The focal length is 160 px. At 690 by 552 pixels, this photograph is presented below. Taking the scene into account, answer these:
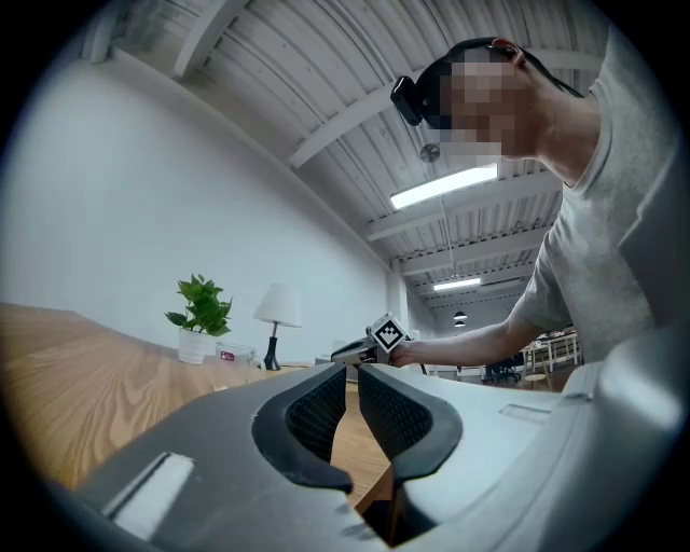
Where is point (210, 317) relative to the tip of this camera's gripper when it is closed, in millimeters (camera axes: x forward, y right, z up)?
(329, -458, -84)

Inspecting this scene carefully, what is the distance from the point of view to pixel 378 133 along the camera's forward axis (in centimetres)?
146.5

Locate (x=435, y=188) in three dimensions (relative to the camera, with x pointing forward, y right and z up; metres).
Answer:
(1.453, 0.922, 0.920)

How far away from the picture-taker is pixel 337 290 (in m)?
2.041

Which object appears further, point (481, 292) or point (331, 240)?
point (481, 292)

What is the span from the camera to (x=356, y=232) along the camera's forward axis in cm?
246.0

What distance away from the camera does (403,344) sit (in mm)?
384

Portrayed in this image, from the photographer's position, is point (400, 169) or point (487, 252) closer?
point (400, 169)

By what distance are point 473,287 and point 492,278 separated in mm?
521

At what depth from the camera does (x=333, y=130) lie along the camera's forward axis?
1.292 meters

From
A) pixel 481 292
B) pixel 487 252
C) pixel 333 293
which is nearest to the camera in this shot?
pixel 333 293

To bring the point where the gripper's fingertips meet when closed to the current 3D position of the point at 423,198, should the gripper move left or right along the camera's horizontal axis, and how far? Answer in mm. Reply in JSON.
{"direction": "right", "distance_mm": 834}

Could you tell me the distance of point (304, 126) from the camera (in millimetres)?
1410

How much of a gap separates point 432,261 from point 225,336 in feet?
11.453

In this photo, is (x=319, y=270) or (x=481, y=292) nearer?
(x=319, y=270)

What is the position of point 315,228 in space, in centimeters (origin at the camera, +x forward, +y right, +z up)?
(191.6, -37.9, 58.8)

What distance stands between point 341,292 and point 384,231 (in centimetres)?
121.4

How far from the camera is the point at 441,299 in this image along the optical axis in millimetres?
4001

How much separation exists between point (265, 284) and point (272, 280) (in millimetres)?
70

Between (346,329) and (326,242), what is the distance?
1.151m

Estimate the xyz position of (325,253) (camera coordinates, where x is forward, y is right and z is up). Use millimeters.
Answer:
(1971, -264, 274)

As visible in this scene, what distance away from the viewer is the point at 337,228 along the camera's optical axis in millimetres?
2267

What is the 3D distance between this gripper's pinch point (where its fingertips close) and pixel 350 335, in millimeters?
2094

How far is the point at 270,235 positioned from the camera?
1.423 metres

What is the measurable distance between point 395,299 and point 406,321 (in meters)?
0.496

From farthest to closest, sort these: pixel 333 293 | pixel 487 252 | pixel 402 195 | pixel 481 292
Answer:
pixel 481 292 > pixel 487 252 > pixel 333 293 > pixel 402 195

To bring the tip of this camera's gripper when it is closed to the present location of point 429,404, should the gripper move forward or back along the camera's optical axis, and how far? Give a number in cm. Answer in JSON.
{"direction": "back", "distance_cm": 6.0}
